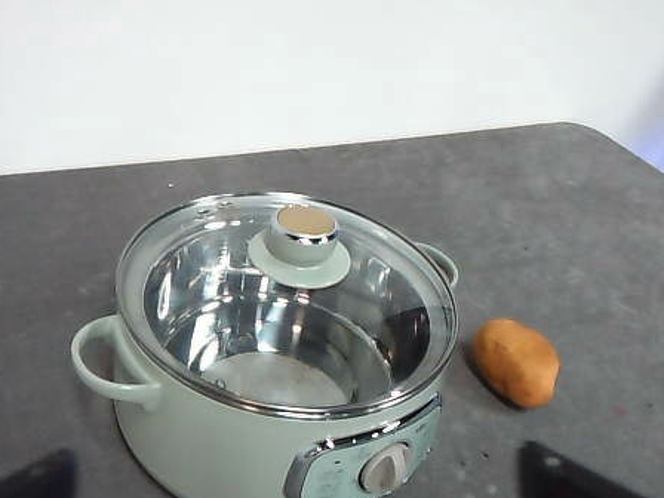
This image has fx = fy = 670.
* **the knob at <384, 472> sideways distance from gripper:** 2.2 inches to the right
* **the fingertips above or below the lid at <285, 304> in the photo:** below
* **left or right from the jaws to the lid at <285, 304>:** left
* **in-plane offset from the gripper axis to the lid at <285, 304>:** 0.4 inches to the left, then 4.3 inches down
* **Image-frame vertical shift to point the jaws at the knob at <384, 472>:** down
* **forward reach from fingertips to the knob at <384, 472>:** 10.1 inches
